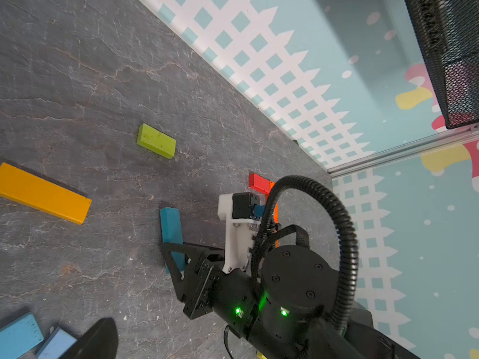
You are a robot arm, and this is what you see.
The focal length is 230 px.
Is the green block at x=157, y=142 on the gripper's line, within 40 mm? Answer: no
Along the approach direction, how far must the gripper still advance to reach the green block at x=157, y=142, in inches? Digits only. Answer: 12.0
